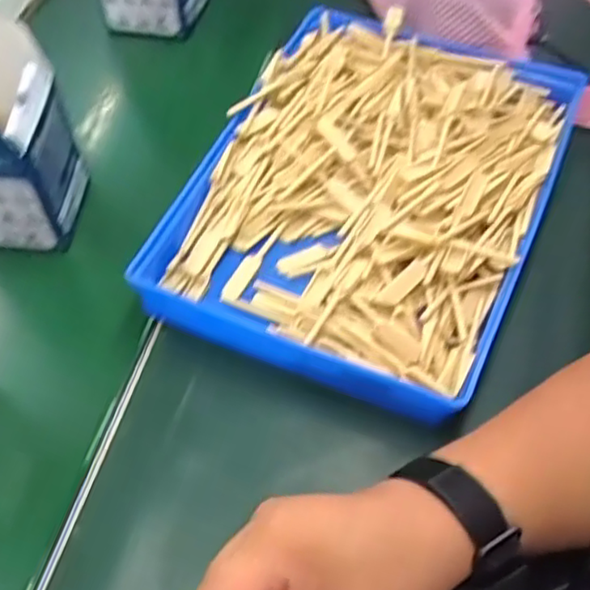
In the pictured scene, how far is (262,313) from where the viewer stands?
441 millimetres

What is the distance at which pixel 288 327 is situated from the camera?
1.418 feet

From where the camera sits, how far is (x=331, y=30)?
23.23 inches

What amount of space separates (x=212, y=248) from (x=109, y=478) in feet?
0.583

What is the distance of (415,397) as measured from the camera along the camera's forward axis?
377 millimetres

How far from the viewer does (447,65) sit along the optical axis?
1.850 ft

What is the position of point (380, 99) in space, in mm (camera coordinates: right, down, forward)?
(61, -137, 519)

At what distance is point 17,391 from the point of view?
471 mm

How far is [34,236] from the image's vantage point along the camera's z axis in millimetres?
477

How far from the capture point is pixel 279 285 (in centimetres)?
45.4

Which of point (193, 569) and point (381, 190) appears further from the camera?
point (381, 190)

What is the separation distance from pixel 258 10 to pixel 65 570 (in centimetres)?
70.3

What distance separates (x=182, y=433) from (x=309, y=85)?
0.959ft

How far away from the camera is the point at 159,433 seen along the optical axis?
379 millimetres

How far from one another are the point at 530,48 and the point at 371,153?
18.7 cm

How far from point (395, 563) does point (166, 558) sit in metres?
0.152

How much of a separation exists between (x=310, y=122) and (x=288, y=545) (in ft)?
1.148

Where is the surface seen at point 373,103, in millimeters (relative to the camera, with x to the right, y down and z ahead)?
(56, -133, 516)

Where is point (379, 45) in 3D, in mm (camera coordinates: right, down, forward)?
(62, -181, 541)
